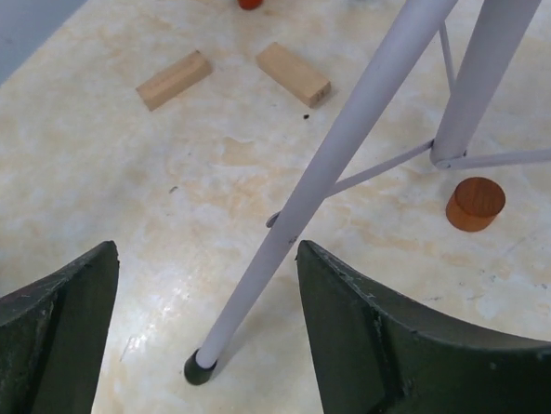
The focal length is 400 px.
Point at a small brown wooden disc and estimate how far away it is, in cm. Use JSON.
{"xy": [477, 202], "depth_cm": 25.7}
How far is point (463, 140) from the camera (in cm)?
24.1
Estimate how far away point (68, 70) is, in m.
0.472
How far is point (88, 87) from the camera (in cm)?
44.9
